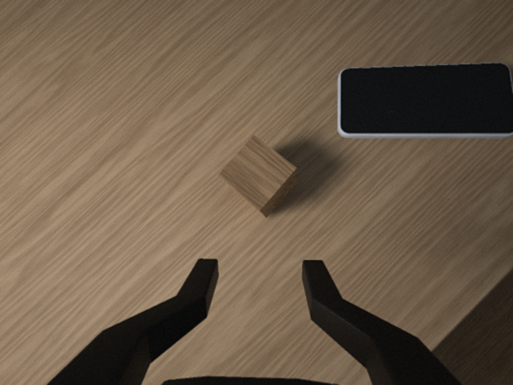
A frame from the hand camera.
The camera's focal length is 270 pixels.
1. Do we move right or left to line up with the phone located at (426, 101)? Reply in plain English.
To reach the phone located at (426, 101), the hand has to go right.
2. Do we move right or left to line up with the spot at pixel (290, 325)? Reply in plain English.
To reach the spot at pixel (290, 325), the hand has to go right.
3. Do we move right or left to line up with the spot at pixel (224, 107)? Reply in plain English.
To reach the spot at pixel (224, 107), the hand has to go left.
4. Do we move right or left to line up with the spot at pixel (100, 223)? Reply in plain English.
To reach the spot at pixel (100, 223), the hand has to go left.
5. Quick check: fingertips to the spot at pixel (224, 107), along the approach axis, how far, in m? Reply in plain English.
The approach-axis offset between the TCP and the spot at pixel (224, 107) is 0.201m.
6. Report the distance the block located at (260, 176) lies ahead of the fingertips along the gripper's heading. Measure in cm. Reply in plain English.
For the fingertips to be even with the block located at (260, 176), the arm must advance 10.7cm.
